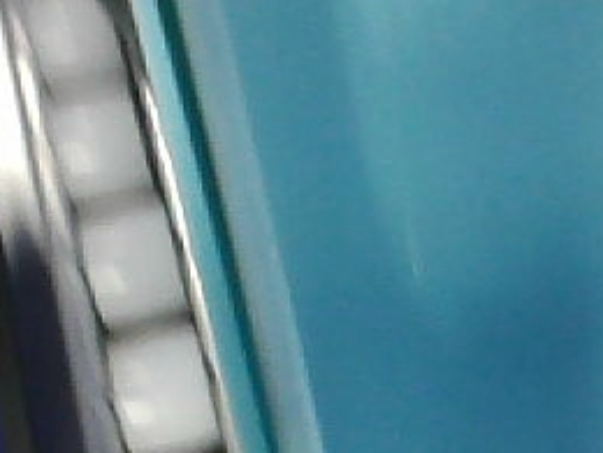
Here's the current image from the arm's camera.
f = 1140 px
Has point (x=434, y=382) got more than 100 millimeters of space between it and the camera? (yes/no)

Yes

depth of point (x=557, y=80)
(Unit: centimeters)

~24.8 centimeters

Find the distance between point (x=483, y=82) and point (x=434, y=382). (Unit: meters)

~0.066 meters

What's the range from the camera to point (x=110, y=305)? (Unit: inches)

~10.9 inches

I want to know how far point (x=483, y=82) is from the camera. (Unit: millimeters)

~249 millimeters

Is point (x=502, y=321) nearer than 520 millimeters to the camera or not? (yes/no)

Yes

